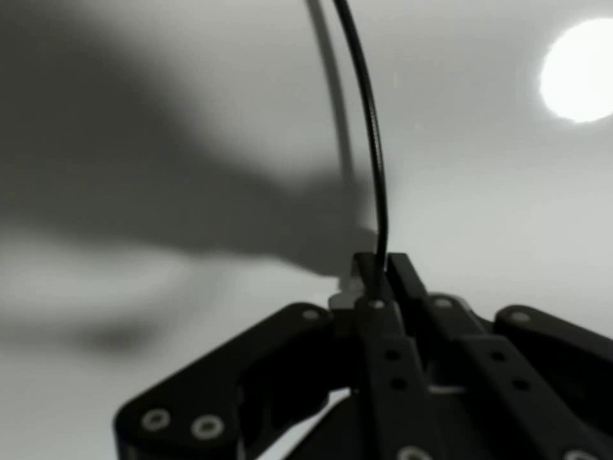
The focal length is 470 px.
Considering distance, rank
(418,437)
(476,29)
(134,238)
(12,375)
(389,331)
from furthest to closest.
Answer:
(12,375), (134,238), (476,29), (389,331), (418,437)

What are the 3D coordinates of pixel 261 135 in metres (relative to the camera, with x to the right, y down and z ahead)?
(-0.016, -0.032, 0.161)

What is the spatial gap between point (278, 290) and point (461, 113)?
9.7cm

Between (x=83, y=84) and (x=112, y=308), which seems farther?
(x=112, y=308)

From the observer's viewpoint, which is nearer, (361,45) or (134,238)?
(361,45)

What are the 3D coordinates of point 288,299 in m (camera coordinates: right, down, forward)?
(-0.008, 0.029, 0.194)

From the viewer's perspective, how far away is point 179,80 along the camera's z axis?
0.152 m

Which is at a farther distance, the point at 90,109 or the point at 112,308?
the point at 112,308

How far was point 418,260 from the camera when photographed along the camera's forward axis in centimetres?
18.7

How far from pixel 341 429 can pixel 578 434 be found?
39 mm

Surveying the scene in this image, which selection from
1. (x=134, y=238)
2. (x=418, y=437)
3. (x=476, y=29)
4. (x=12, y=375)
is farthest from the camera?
(x=12, y=375)

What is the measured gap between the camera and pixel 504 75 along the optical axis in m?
0.155

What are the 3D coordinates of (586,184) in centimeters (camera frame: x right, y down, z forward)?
(10.4, -1.7, 17.4)

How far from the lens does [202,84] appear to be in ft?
0.501

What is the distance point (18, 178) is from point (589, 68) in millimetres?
199

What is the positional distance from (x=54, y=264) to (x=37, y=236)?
13mm

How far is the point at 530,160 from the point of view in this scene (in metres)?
0.169

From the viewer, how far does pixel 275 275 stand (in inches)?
7.41

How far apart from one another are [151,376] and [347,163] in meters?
0.131

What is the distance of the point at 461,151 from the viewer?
6.56 inches

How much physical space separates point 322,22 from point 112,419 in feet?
0.651

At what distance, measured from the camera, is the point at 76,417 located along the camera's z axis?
8.67 inches

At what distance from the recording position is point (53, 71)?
0.149 metres
